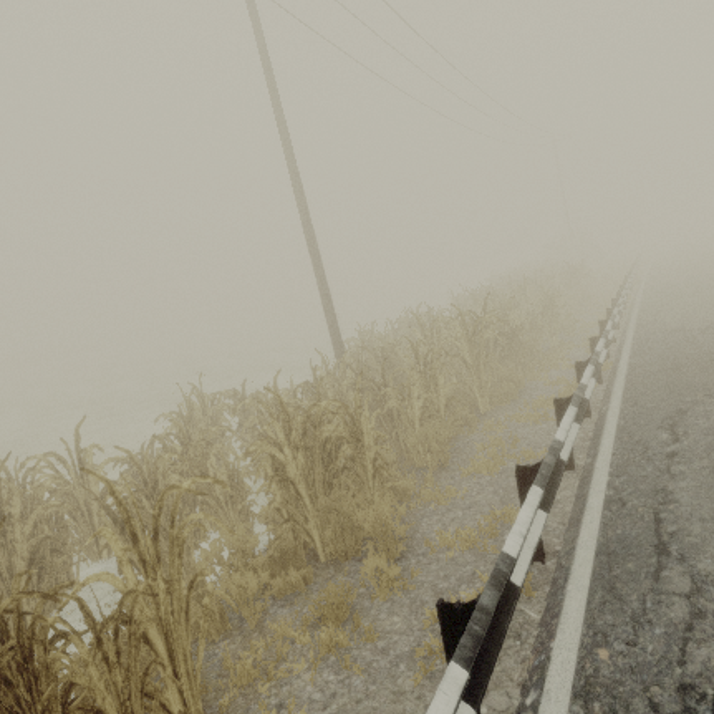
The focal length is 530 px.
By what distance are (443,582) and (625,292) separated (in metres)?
13.6

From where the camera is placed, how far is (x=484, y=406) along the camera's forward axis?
9.72m

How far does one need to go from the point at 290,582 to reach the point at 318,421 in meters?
1.56

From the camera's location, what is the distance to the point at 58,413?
2510 cm

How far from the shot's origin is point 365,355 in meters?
14.5

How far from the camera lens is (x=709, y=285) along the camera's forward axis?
60.6 ft

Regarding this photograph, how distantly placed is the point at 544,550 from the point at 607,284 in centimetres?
2614

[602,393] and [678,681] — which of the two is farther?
[602,393]

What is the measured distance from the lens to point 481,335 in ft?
31.1

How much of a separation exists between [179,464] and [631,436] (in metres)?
5.73

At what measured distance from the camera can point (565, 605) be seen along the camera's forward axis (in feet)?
12.9

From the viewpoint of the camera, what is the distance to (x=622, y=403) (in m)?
8.06

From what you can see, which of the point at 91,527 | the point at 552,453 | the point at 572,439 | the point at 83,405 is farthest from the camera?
the point at 83,405

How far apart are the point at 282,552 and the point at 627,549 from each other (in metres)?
3.30

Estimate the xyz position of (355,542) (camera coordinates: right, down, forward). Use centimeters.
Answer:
(1, 191, 561)

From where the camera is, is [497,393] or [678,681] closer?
[678,681]

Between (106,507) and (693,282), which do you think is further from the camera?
(693,282)

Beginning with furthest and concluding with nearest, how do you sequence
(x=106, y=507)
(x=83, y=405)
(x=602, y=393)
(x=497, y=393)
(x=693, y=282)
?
(x=83, y=405)
(x=693, y=282)
(x=497, y=393)
(x=602, y=393)
(x=106, y=507)

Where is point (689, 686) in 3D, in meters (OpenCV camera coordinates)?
(1.91, 1.88, 2.96)

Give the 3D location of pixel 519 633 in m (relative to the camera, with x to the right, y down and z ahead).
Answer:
(1.22, 2.05, 3.95)

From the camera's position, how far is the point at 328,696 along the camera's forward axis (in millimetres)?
3861

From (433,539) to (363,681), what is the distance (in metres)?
1.92
